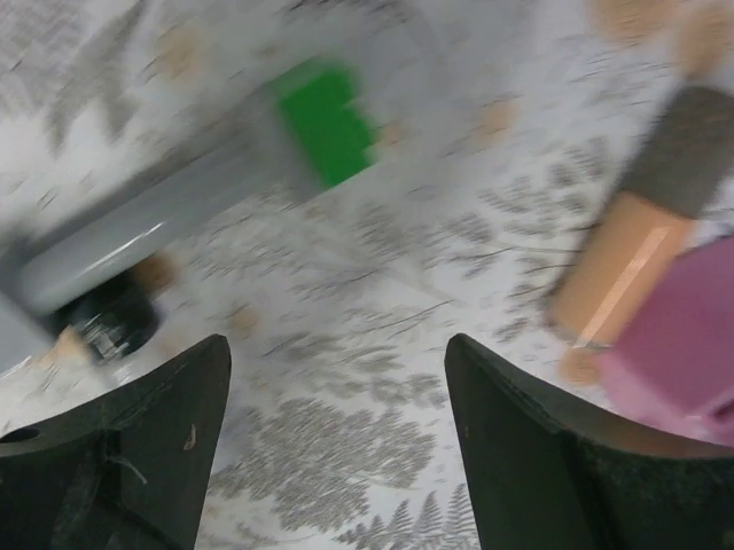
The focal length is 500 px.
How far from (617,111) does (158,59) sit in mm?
175

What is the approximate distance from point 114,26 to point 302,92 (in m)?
0.06

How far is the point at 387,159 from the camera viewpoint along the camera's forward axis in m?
0.19

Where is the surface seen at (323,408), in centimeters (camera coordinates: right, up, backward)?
(-2.2, -6.8, -25.0)

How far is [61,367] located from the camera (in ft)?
0.66

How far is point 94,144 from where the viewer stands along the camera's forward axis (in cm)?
16.2

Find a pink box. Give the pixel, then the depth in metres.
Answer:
(721, 322), 0.229 metres

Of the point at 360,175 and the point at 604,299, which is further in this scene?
the point at 604,299

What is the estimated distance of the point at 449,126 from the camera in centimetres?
19.0

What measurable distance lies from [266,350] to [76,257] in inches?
3.59

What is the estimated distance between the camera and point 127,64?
0.15 meters

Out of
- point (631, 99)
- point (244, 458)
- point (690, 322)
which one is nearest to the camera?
point (631, 99)

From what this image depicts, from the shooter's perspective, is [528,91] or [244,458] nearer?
[528,91]

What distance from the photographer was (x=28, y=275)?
0.519ft

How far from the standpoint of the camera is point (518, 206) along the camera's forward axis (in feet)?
0.71

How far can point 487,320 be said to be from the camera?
0.807ft

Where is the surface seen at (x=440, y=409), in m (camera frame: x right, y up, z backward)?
(0.040, -0.073, -0.271)

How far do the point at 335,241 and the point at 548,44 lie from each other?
0.353 feet
